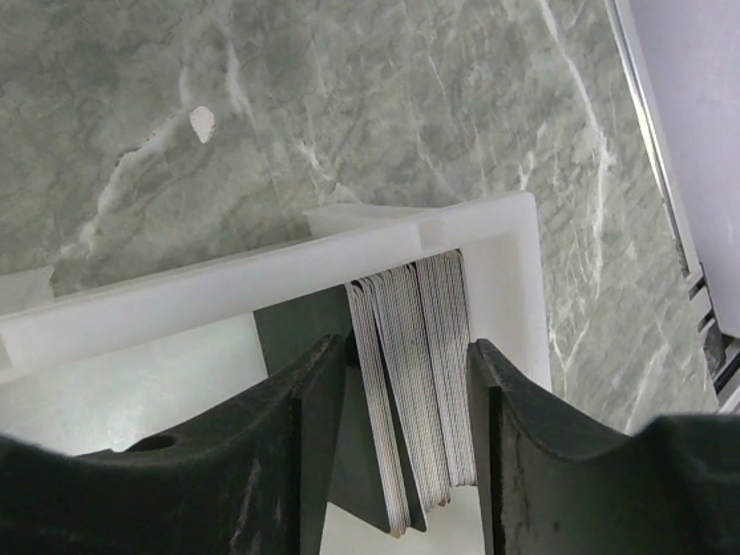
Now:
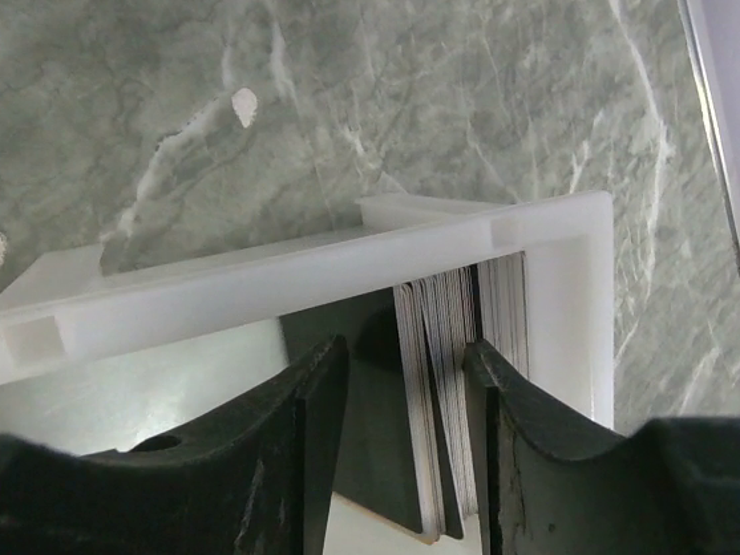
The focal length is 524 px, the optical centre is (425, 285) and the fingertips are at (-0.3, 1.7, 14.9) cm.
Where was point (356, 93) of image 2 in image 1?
[310, 109]
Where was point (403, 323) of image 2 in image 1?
[356, 320]
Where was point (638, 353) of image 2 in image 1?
[591, 351]
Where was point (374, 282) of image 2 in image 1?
[324, 280]
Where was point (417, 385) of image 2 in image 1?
[374, 380]
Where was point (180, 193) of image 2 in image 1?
[140, 206]
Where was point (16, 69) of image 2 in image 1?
out of view
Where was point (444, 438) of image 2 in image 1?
[402, 432]
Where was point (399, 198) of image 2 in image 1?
[351, 207]
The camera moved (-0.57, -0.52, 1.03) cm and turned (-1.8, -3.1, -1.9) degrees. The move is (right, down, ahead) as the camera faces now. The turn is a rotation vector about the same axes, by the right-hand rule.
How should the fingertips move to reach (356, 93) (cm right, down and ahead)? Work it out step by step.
Match in image 1: (310, 109)
Lens distortion: small
Corrected for the turn = (310, 109) rotated by (1.8, 3.1, 1.9) degrees = (344, 89)
Shift in x = 344 - 356 = -12 px
Pixels from centre = 344 - 425 = -81 px
Depth = (focal length × move right - pixels from centre × move ahead) / shift = (524 × (-0.57) - (-81) × 1.03) / (-12) = (-298.68 - (-83.43)) / (-12) = -215.25 / (-12) = 17.9 cm
Right of the camera = (x - centre x) × depth / focal length = (356 - 425) × 17.9 / 524 = -2.4 cm
Down from the camera = (y - centre y) × depth / focal length = (93 - 285) × 17.9 / 524 = -6.6 cm
Offset = (right, down, depth) - fingertips = (-2.4, -6.6, 17.9) - (-0.3, 1.7, 14.9) = (-2.1, -8.3, 3.0) cm
Would the fingertips close on that exact spot? no
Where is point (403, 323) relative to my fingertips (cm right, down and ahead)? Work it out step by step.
Match in image 1: (356, 320)
Lens distortion: small
Corrected for the turn = (356, 320) rotated by (1.8, 3.1, 1.9) degrees = (384, 302)
Shift in y = 302 - 323 = -21 px
Pixels from centre = 302 - 285 = 17 px
Depth = (focal length × move down - pixels from centre × move ahead) / shift = (524 × (-0.52) - 17 × 1.03) / (-21) = (-272.48 - 17.51) / (-21) = -289.99 / (-21) = 13.8 cm
Right of the camera = (x - centre x) × depth / focal length = (403 - 425) × 13.8 / 524 = -0.6 cm
Down from the camera = (y - centre y) × depth / focal length = (323 - 285) × 13.8 / 524 = 1.0 cm
Offset = (right, down, depth) - fingertips = (-0.6, 1.0, 13.8) - (-0.3, 1.7, 14.9) = (-0.3, -0.7, -1.1) cm
Would the fingertips close on that exact spot? maybe
